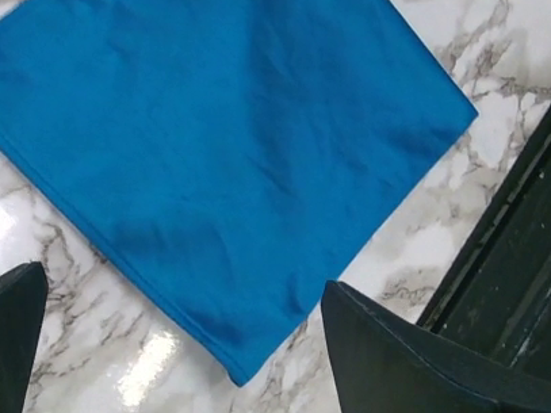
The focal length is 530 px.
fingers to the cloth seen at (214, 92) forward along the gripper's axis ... 185 millimeters
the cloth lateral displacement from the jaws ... right: 15 millimeters
